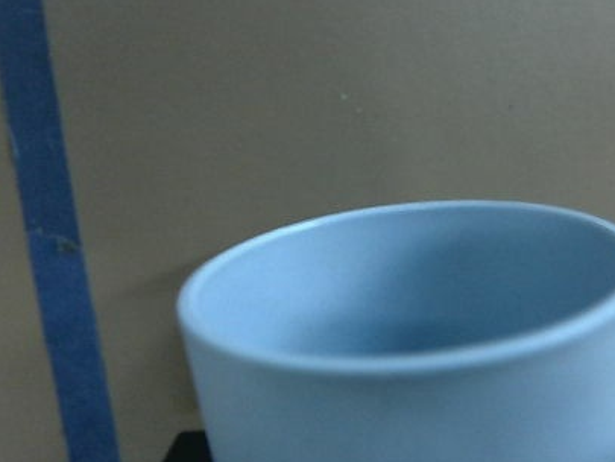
Q: Depth of the spot at pixel (526, 316) from the viewer? Use a full sentence.
A: The spot at pixel (526, 316) is at a depth of 159 millimeters.
Q: Depth of the spot at pixel (195, 278) from the viewer? Use a full sentence.
A: The spot at pixel (195, 278) is at a depth of 150 millimeters.
Q: Depth of the spot at pixel (354, 257) from the viewer? Use a full sentence.
A: The spot at pixel (354, 257) is at a depth of 159 millimeters.
Q: Depth of the spot at pixel (239, 351) from the viewer? Use a full sentence.
A: The spot at pixel (239, 351) is at a depth of 119 millimeters.
Q: Depth of the spot at pixel (561, 87) from the viewer? Use a full sentence.
A: The spot at pixel (561, 87) is at a depth of 167 millimeters.
Q: Depth of the spot at pixel (280, 322) from the viewer? Use a full sentence.
A: The spot at pixel (280, 322) is at a depth of 154 millimeters.
